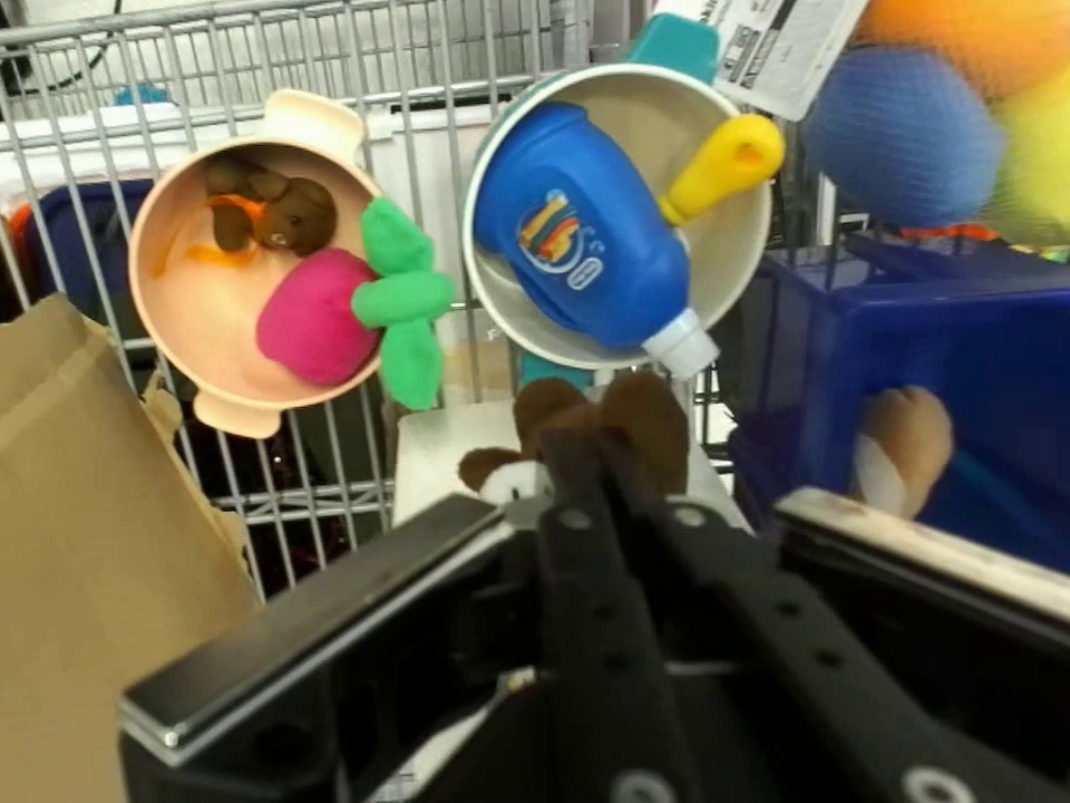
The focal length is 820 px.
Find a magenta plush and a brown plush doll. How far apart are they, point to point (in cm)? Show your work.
Magenta plush: pixel (313, 336), depth ≈ 35.1 cm
Brown plush doll: pixel (289, 215), depth ≈ 34.6 cm
Difference in the image plane ≈ 5.2 cm
Depth difference = 35.1 - 34.6 = 0.5 cm
Distance = √(difference in the image plane² + depth difference²) = √(5.2² + 0.5²) = 5.2 cm
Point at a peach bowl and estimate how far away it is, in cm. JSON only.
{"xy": [200, 299], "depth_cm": 38.1}
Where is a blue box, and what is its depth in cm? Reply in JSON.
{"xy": [1061, 383], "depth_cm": 33.9}
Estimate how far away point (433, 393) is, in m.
0.325
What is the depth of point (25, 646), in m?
0.308
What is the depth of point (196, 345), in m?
0.374
